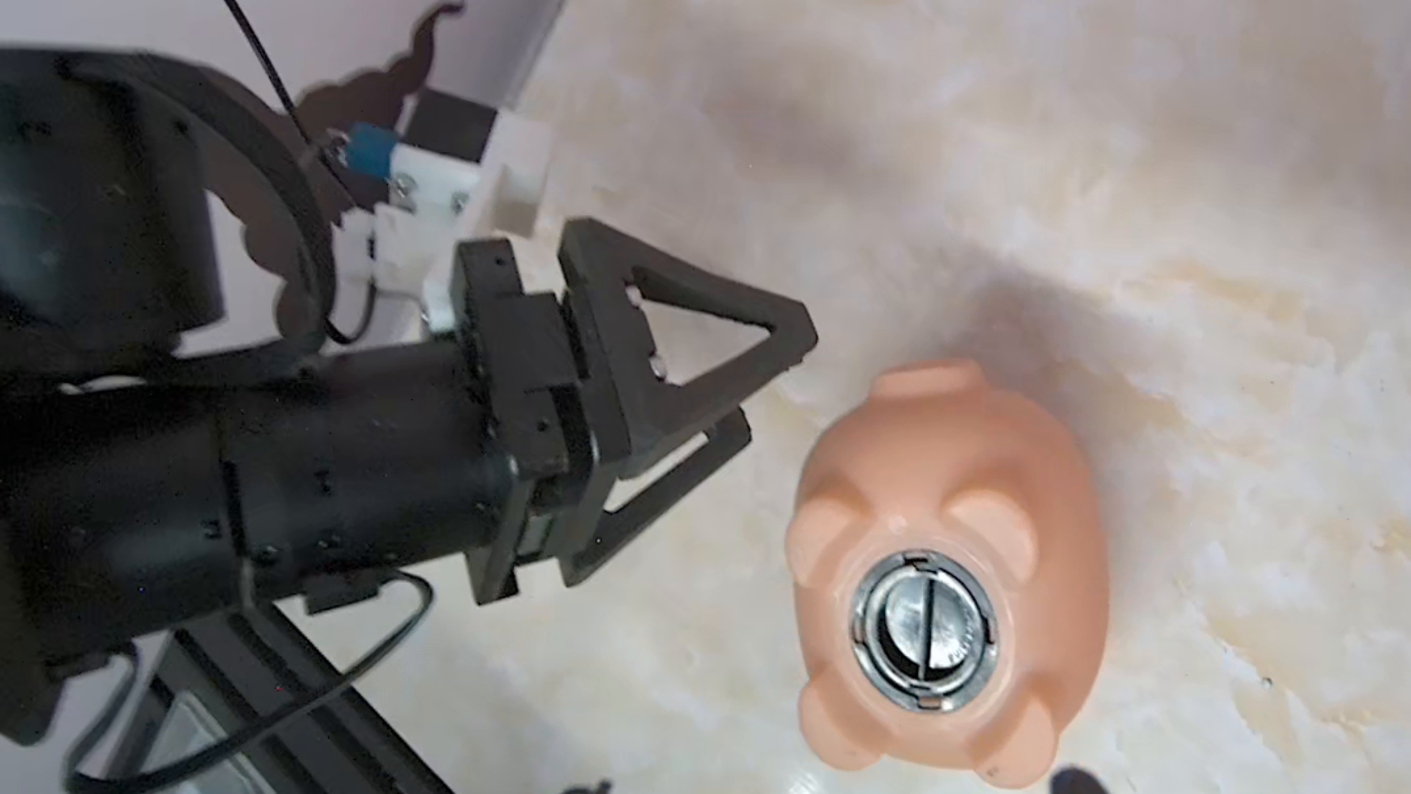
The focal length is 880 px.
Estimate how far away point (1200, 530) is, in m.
0.32
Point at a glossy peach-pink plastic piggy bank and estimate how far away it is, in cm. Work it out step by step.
Pixel: (951, 517)
Edge pixels: (796, 587), (1106, 564)
Size in pixels = √((1106 - 796)² + (587 - 564)²) = 311 px
Real size ≈ 9.4 cm
Distance = focal length · real size / size in pixels = 880 · 9.4 / 311 = 26.6 cm
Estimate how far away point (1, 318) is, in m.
0.17
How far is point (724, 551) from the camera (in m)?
0.39
